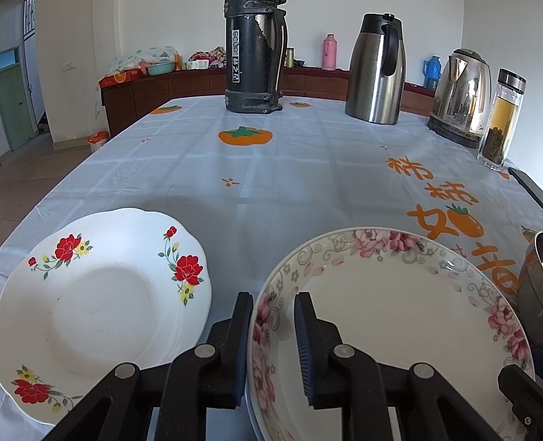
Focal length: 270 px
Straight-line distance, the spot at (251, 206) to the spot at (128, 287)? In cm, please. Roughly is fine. roughly 13 centimetres
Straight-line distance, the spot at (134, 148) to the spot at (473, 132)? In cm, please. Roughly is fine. roughly 73 centimetres
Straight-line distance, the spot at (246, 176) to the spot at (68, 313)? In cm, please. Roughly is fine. roughly 23 centimetres
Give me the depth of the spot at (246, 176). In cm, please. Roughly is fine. roughly 30 centimetres
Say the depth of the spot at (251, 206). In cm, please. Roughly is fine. roughly 25 centimetres
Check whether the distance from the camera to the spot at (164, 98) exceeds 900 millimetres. yes
